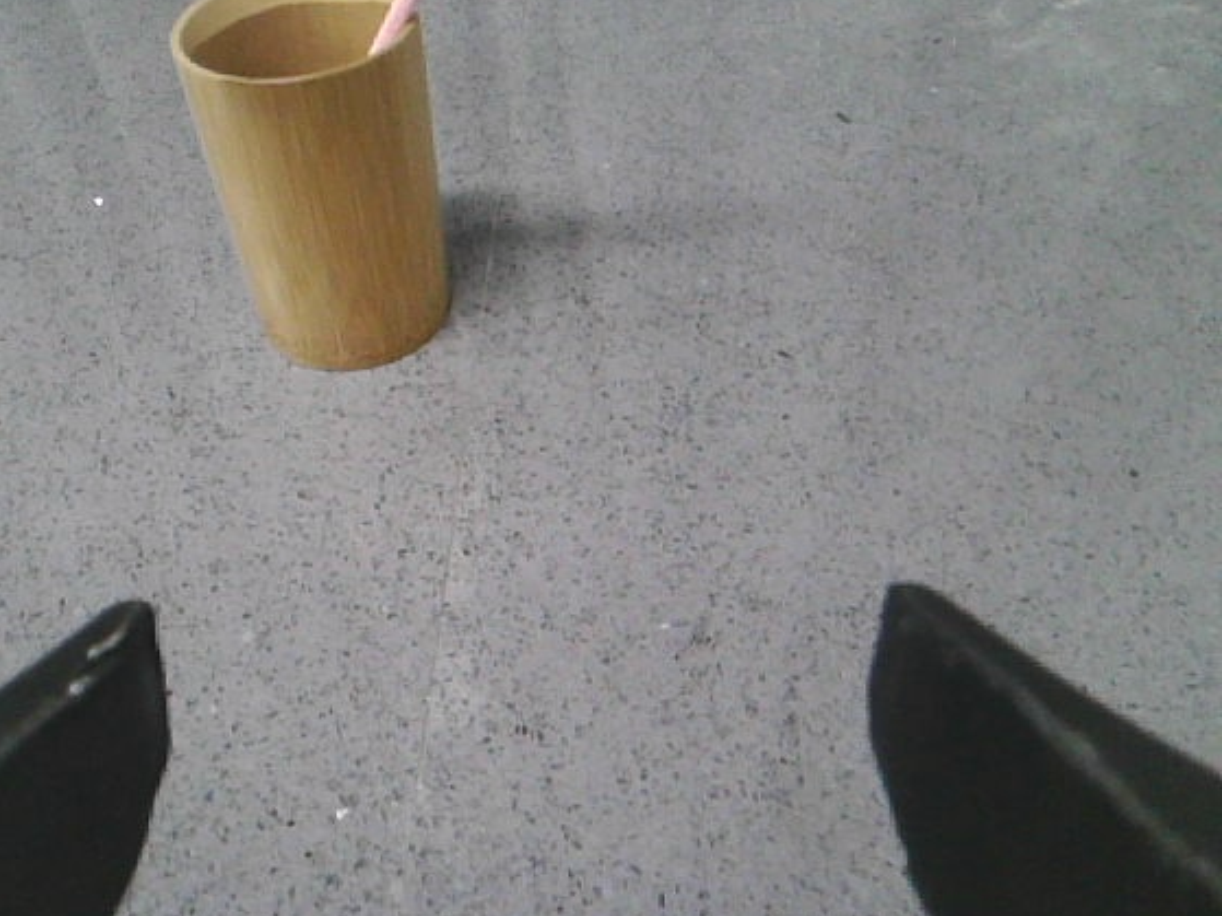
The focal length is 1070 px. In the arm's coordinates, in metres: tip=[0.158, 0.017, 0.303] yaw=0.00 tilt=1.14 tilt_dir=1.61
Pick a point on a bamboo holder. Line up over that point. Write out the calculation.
Bamboo holder: pixel (315, 132)
Going straight down, the gripper lands: below the image
Offset right in the image ≈ -0.076 m
Offset up in the image ≈ 0.241 m
Image right, in the arm's axes = (cos(yaw), sin(yaw)) = (cos(0.00), sin(0.00)) = (1.000, 0.000)
Image up, in the arm's axes = (-sin(yaw), cos(yaw)) = (0.000, 1.000)
Move = offset right * image right + offset up * image up = -0.076 * (1.000, 0.000) + 0.241 * (0.000, 1.000) = (-0.076, 0.241) m
New position = tip + move = (0.158, 0.017) + (-0.076, 0.241) = (0.082, 0.258) m
Distance to move = sqrt((-0.076)^2 + 0.241^2) = 0.253 m
Lined up before moving (within 0.02 m)? 0.253 >= 0.02, so no
